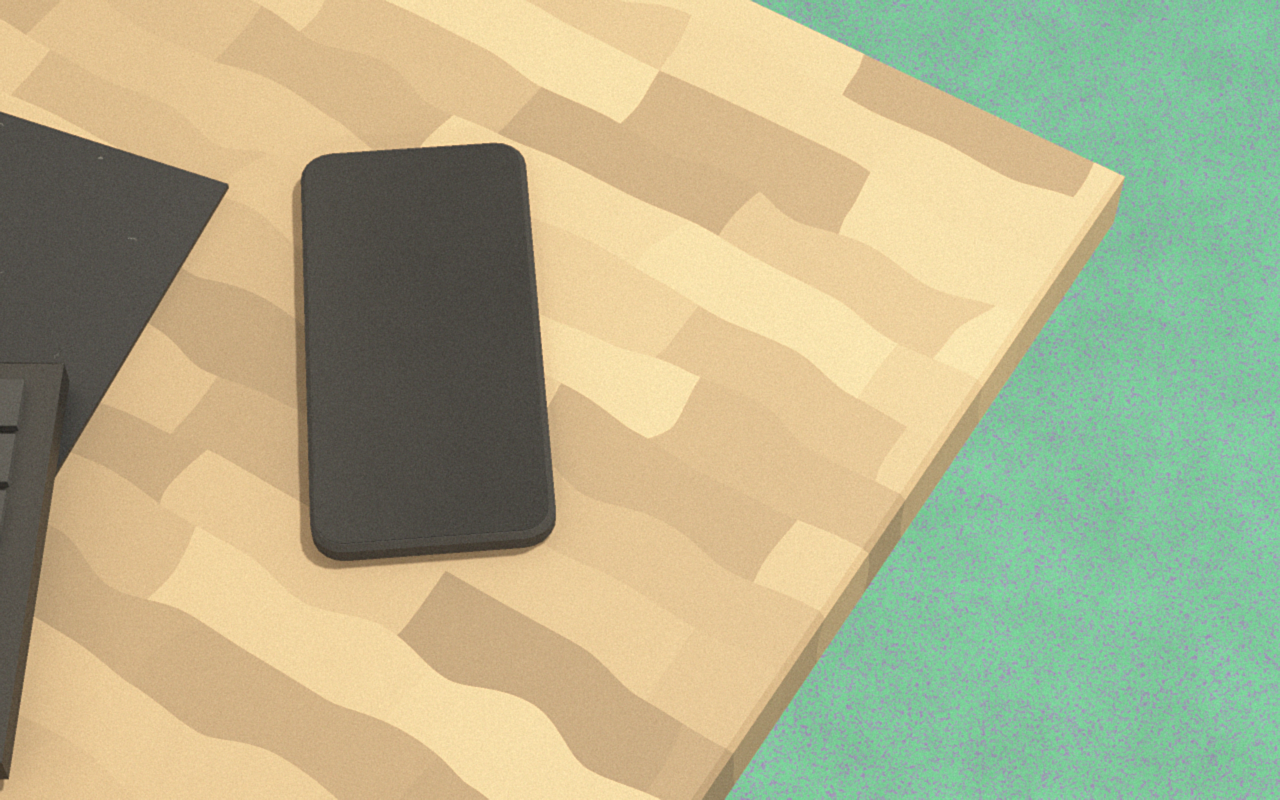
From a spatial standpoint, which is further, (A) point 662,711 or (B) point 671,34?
(B) point 671,34

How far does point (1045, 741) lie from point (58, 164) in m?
1.00

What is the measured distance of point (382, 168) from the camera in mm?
844

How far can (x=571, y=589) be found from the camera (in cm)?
77.0

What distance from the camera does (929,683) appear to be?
1723 mm

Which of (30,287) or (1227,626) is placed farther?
(1227,626)

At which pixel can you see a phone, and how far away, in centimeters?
(423, 354), 80.5 centimeters

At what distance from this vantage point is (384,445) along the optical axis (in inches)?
30.97

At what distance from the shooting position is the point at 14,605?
747 mm

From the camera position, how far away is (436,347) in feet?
2.64

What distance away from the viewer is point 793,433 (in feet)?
2.62

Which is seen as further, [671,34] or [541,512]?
[671,34]

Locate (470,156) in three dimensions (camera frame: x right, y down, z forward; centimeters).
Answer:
(-5.3, -7.6, 84.7)

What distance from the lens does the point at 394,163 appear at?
0.84 m

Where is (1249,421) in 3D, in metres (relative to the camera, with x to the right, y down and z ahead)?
(0.414, 0.015, 1.836)

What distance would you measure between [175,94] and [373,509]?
0.18m

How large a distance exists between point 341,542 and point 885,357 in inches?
6.85

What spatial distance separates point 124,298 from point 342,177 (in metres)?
0.08
